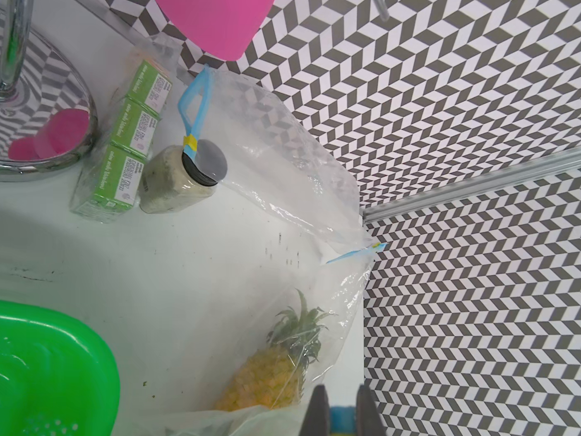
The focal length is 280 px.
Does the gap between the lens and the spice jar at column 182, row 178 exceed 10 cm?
yes
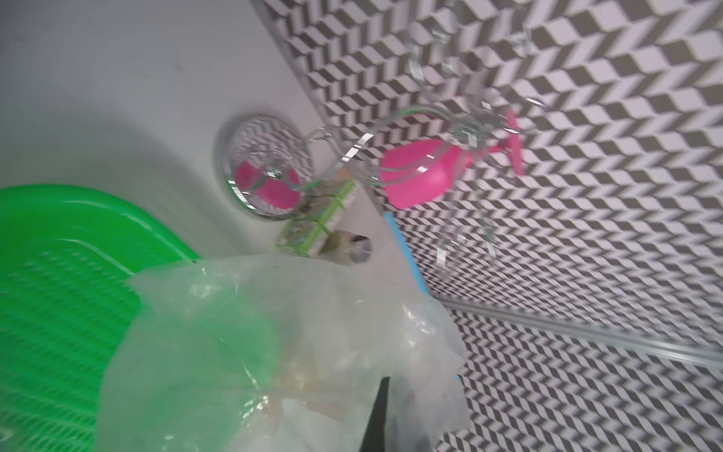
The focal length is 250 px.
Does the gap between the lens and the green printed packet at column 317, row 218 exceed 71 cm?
no
